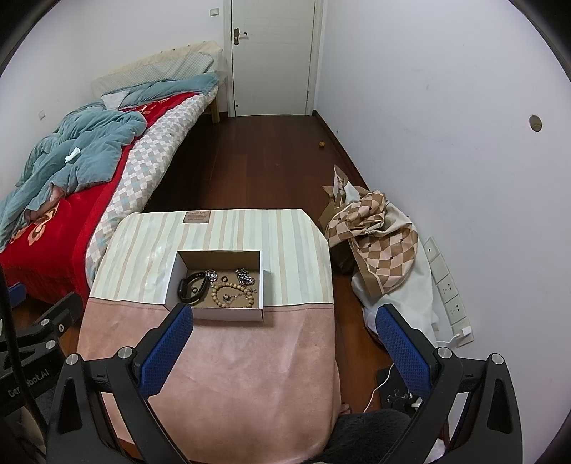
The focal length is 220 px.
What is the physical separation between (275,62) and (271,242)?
82.80 inches

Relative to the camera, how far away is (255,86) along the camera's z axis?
6.025 ft

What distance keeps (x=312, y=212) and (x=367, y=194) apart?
0.336 metres

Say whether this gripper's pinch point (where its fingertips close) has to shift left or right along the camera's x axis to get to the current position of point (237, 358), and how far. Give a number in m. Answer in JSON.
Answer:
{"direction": "left", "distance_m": 0.085}

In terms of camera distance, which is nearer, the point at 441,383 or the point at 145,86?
the point at 441,383

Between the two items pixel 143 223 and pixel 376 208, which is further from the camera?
pixel 376 208

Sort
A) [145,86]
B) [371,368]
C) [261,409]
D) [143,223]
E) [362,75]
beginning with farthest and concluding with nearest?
[145,86], [362,75], [371,368], [143,223], [261,409]

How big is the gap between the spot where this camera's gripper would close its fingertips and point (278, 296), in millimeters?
315

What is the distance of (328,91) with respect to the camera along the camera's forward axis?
1.633m

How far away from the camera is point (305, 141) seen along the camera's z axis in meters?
1.755

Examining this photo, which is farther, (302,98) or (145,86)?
(302,98)

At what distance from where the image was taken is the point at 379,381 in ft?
2.169

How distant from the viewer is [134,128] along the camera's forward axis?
29.13 inches

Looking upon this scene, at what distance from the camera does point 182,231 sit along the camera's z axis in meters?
0.524

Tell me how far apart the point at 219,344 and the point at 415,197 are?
907mm

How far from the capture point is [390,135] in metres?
0.918

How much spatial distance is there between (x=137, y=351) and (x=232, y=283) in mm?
384

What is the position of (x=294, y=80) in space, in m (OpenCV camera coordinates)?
(0.109, -1.671, 1.821)

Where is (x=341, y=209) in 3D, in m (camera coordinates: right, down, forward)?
(0.242, -0.139, 0.907)

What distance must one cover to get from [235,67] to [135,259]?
2.120 metres

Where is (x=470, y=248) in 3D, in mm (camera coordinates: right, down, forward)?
(608, 21, 528)

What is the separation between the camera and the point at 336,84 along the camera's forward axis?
142.2 centimetres

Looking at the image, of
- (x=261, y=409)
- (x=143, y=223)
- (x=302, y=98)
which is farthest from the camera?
(x=302, y=98)

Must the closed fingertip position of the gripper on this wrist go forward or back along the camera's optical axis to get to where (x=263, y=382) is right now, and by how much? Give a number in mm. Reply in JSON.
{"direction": "forward", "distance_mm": 200}

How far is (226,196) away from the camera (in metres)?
1.279

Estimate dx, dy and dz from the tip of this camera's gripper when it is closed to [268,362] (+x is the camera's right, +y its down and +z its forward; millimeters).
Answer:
(-30, 178, 223)

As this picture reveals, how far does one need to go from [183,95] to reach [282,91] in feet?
3.647
